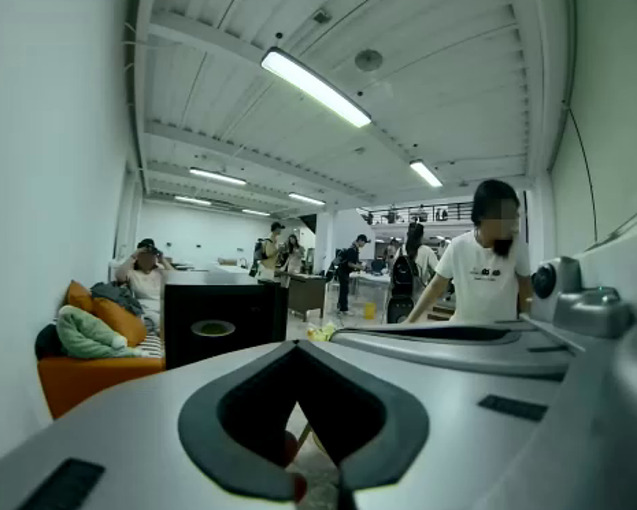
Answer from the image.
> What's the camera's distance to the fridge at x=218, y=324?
0.68m
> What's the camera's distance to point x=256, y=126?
2.55m
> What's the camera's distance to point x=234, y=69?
1.47m
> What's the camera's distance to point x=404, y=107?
1.99m
